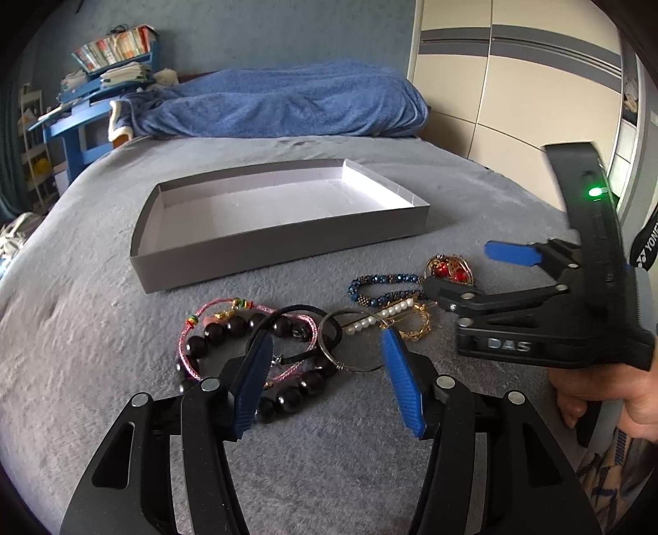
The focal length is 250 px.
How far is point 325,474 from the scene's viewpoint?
3.48 inches

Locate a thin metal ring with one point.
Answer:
[334, 335]

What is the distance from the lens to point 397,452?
0.321 feet

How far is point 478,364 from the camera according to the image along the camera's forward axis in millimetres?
142

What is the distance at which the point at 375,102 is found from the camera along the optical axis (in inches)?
34.15

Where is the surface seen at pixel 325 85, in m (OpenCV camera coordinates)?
(-0.019, -0.825, 0.899)

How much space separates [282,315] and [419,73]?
223.5cm

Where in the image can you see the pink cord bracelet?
(183, 341)

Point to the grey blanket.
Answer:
[102, 349]

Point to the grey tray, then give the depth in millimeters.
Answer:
(279,243), 194 millimeters

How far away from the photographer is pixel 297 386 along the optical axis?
0.12 meters

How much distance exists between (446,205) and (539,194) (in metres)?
1.09

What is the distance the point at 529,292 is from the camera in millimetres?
106

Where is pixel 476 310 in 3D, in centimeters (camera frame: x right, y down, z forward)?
(7.9, 2.1, 12.0)

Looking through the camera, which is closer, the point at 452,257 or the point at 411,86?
the point at 452,257

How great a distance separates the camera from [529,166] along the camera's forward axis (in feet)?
3.08

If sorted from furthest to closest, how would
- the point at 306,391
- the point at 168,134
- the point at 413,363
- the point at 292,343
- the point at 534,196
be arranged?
the point at 168,134, the point at 534,196, the point at 292,343, the point at 306,391, the point at 413,363

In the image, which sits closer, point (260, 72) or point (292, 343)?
point (292, 343)

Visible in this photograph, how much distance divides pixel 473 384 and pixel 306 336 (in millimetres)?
111

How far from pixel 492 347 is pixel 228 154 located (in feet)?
2.01

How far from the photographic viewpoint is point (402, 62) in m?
1.48

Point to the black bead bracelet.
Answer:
[246,329]
